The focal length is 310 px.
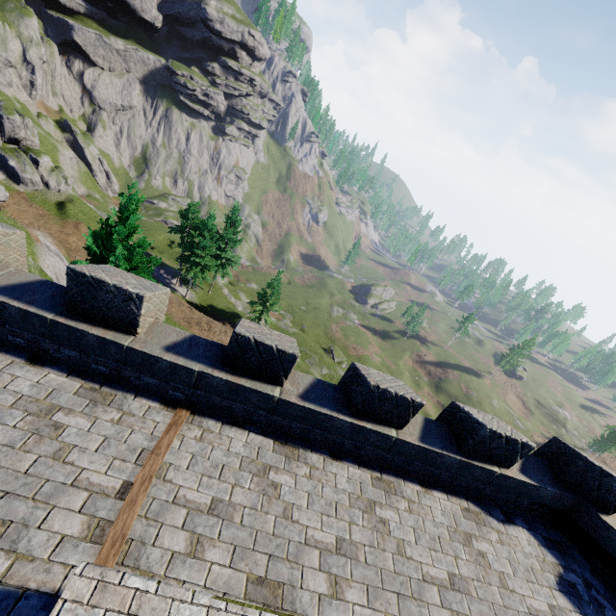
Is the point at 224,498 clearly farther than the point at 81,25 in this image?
No

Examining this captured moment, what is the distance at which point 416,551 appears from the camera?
5820 millimetres

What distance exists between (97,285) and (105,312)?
0.54m

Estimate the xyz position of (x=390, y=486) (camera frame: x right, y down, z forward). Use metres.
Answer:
(1.81, 3.92, 6.77)

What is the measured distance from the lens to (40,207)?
121ft

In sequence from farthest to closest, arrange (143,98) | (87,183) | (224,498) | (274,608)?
(143,98), (87,183), (224,498), (274,608)

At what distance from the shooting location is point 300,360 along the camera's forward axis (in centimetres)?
4816

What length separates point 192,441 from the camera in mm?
5758

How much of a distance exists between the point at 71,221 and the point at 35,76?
3489 cm

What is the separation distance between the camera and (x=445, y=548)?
6105 mm

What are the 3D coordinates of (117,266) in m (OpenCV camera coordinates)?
(-8.51, -1.87, 13.79)

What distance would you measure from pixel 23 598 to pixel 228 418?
11.5 ft

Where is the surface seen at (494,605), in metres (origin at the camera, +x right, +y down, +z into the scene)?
(3.38, 5.40, 5.58)

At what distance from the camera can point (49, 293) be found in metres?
5.86

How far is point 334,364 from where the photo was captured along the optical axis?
5266cm

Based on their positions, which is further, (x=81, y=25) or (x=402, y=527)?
(x=81, y=25)

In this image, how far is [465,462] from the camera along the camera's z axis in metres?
6.84

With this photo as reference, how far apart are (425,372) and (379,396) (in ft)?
242

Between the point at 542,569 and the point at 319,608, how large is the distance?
17.9 feet

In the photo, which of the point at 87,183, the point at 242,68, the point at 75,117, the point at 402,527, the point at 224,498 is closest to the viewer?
the point at 224,498

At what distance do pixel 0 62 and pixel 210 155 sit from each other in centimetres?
3737

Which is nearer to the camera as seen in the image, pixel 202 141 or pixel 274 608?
pixel 274 608

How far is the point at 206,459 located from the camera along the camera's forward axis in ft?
18.3
